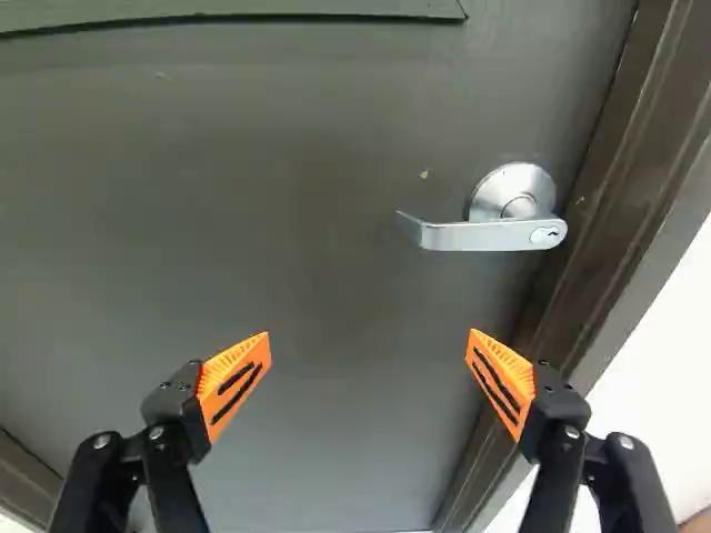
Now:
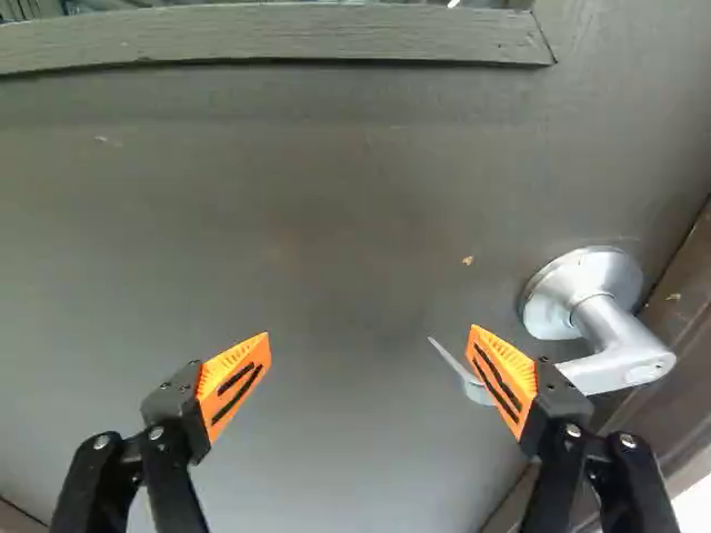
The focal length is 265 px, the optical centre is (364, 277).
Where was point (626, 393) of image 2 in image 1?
[554, 288]
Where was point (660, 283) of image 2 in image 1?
[573, 192]
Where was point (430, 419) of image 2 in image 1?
[406, 329]
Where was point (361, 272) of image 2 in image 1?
[344, 185]
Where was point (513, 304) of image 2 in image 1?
[462, 214]
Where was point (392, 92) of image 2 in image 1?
[361, 40]
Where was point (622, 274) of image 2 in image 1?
[539, 182]
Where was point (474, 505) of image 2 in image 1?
[452, 429]
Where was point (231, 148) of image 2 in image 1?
[249, 82]
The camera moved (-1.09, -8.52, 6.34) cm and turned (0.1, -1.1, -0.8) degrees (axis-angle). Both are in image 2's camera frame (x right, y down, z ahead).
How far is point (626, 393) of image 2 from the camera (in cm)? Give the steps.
Match in image 1: (554, 288)
Lens distortion: small
Corrected for the turn = (554, 288) rotated by (-0.1, 1.1, 0.8) degrees = (562, 291)
Shift in y = 291 - 393 = -102 px
Pixels from centre = 291 - 277 = 14 px
Depth = (focal length · move down - pixels from centre · move ahead) / shift = (265 · (-8.52) - 14 · 6.34) / (-102) = (-2257.8 - 88.76) / (-102) = -2346.56 / (-102) = 23.0 cm
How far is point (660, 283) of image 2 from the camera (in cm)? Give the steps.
Match in image 1: (573, 192)
Lens distortion: too large to triangulate
Depth by eye ≈ 19.6 cm
